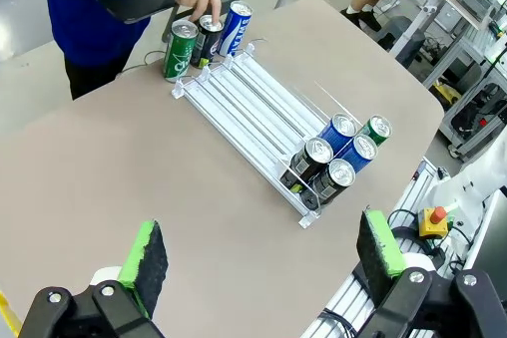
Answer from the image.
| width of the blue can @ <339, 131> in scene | 0.060 m |
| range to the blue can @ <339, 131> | 0.619 m |
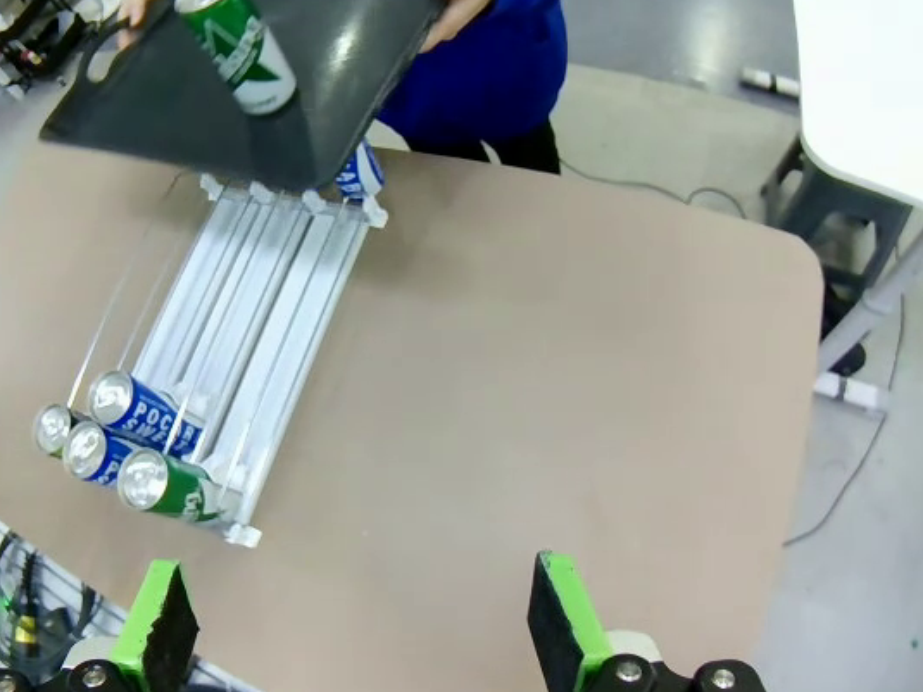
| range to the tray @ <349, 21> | 0.501 m |
